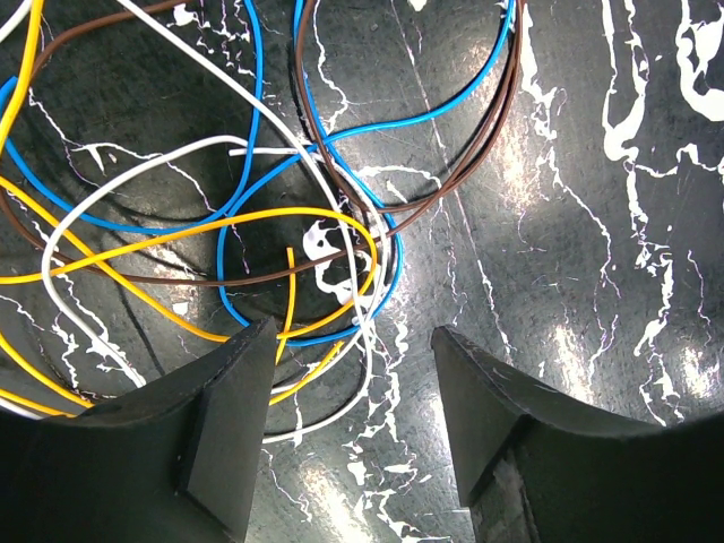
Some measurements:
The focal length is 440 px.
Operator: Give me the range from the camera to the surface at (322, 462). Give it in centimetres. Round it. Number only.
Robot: 20
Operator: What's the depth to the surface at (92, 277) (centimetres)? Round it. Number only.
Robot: 15
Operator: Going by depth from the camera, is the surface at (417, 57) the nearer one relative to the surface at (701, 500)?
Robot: No.
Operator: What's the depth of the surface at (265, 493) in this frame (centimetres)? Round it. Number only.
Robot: 20
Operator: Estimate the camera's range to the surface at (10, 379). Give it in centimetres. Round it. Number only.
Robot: 16
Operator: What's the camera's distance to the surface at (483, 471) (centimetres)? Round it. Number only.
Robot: 10
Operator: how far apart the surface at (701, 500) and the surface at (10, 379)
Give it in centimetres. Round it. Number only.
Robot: 20
